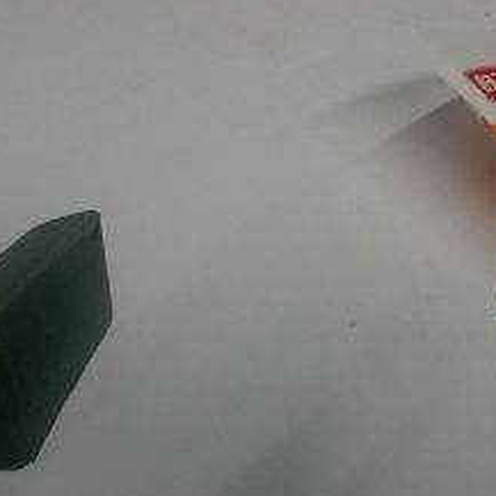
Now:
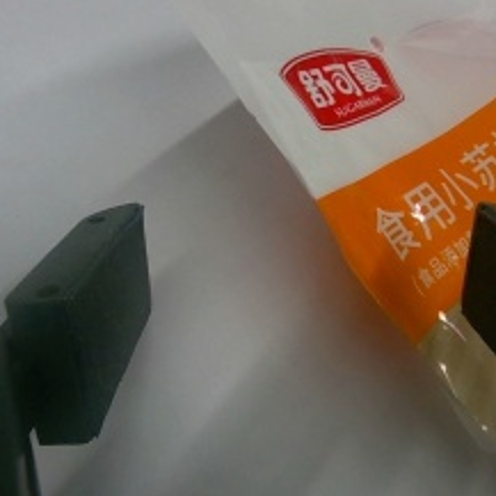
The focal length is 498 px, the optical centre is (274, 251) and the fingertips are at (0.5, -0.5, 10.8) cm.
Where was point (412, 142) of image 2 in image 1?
out of view
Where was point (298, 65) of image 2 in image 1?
[473, 72]
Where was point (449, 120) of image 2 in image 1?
out of view
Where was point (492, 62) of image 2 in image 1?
out of view
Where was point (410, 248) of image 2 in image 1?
out of view
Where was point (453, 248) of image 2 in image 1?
out of view
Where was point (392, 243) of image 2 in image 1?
out of view
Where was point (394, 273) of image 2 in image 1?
out of view
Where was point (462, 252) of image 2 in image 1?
out of view
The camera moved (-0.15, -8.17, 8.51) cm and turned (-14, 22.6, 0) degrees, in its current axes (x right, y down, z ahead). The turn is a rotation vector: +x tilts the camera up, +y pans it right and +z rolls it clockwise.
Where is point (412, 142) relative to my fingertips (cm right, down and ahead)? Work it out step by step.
Match in image 1: out of view, so can't triangulate
Depth ≈ 12.2 cm
Right of the camera = (x - centre x) × depth / focal length = (412 - 274) × 12.2 / 498 = 3.4 cm
Down from the camera = (y - centre y) × depth / focal length = (142 - 251) × 12.2 / 498 = -2.7 cm
Offset = (right, down, depth) - fingertips = (3.4, -2.7, 12.2) - (0.5, -0.5, 10.8) = (2.9, -2.2, 1.4) cm
Between the fingers? no
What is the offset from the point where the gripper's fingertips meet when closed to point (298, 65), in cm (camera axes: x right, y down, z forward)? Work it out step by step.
Match in image 1: (473, 72)
Lens distortion: small
With the camera's turn undone = (473, 72) rotated by (14, -22.6, 0) degrees = (277, -62)
Disparity in y = -62 - 65 = -127 px
Pixels from centre = -62 - 251 = -313 px
Depth = (focal length × move down - pixels from centre × move ahead) / disparity = (498 × (-8.17) - (-313) × 8.51) / (-127) = (-4068.66 - (-2663.63)) / (-127) = -1405.03 / (-127) = 11.1 cm
Right of the camera = (x - centre x) × depth / focal length = (298 - 274) × 11.1 / 498 = 0.5 cm
Down from the camera = (y - centre y) × depth / focal length = (65 - 251) × 11.1 / 498 = -4.1 cm
Offset = (right, down, depth) - fingertips = (0.5, -4.1, 11.1) - (0.5, -0.5, 10.8) = (0.0, -3.6, 0.3) cm
Between the fingers? no
